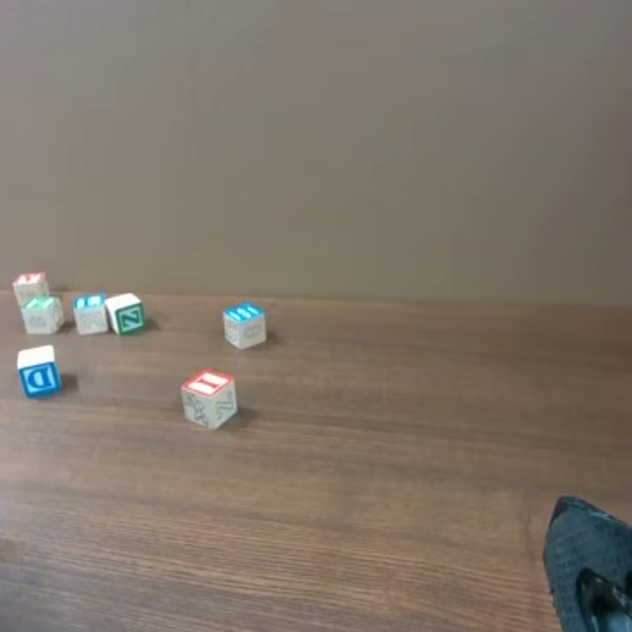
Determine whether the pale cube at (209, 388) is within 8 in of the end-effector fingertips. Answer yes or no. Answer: No
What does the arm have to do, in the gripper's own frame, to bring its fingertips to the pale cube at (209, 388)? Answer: 1.9 in to the left, 6.0 in down, 11.3 in forward
